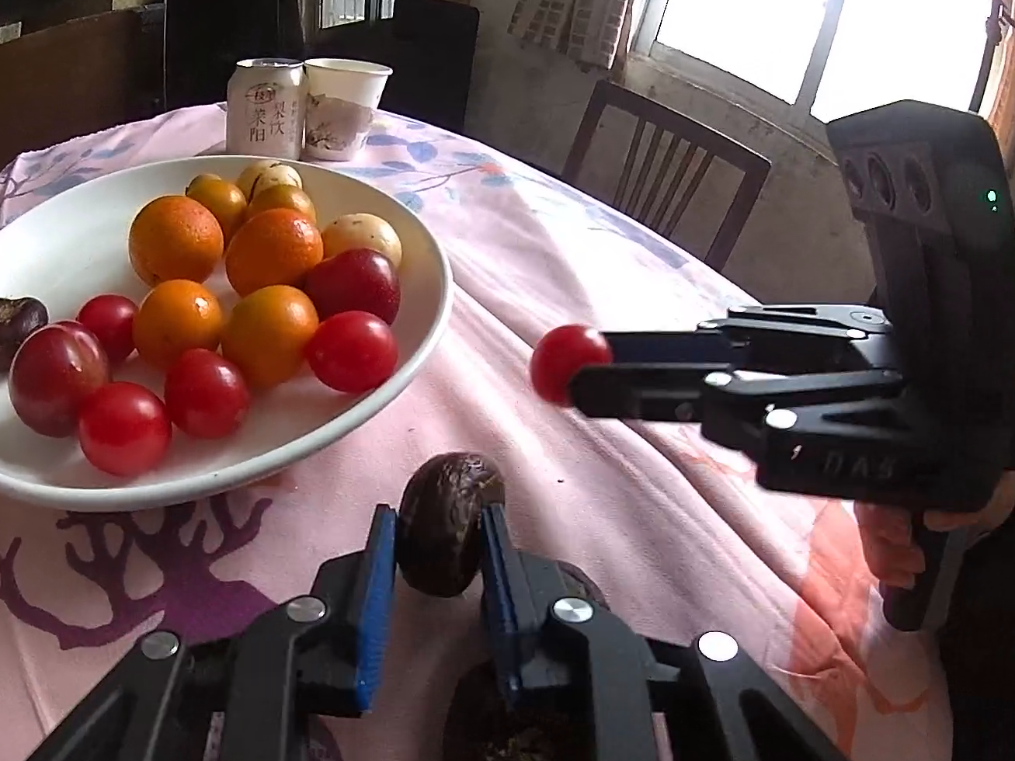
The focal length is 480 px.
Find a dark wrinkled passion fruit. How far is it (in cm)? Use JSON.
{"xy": [448, 525], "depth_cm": 11.8}
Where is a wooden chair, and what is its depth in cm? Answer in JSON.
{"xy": [669, 162], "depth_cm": 71.3}
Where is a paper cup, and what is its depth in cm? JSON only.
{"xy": [345, 104], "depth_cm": 32.6}
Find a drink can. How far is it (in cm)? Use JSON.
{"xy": [265, 108], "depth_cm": 29.5}
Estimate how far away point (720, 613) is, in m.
0.149
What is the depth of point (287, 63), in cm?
29.8
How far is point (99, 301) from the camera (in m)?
0.152
